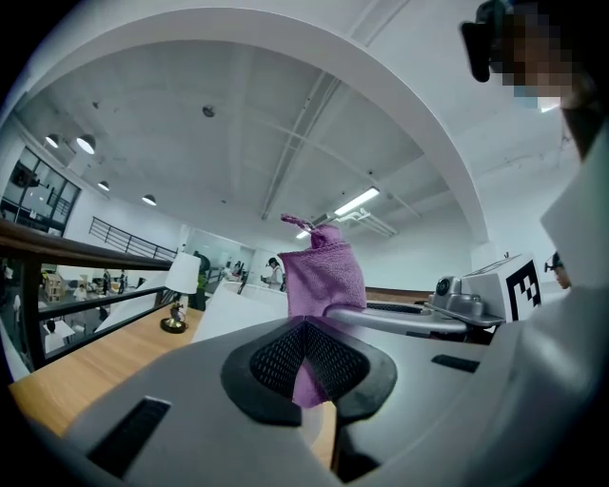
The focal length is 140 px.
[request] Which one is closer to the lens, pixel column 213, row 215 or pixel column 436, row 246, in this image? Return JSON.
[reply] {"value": "pixel column 436, row 246"}
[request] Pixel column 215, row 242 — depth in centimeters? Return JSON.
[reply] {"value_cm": 579}
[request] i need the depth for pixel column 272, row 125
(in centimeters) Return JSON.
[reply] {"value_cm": 172}
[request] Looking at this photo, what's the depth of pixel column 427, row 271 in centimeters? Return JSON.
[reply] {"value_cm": 243}
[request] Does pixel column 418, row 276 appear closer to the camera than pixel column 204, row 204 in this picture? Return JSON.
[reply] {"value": true}
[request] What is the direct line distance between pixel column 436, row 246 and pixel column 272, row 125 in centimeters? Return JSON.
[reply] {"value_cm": 371}
